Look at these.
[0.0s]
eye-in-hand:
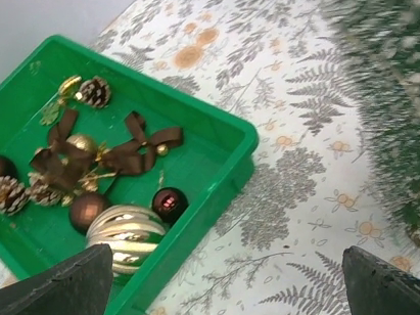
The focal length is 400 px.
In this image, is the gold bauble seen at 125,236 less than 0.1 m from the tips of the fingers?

no

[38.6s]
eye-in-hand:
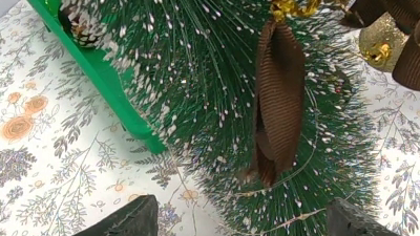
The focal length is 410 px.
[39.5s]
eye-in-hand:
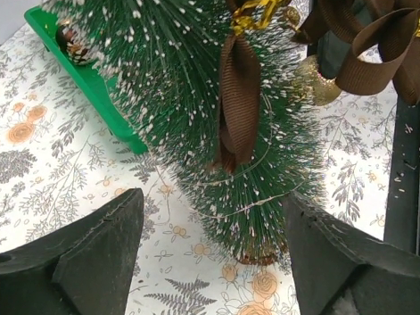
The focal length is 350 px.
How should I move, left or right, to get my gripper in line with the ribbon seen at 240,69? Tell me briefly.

The answer is right.

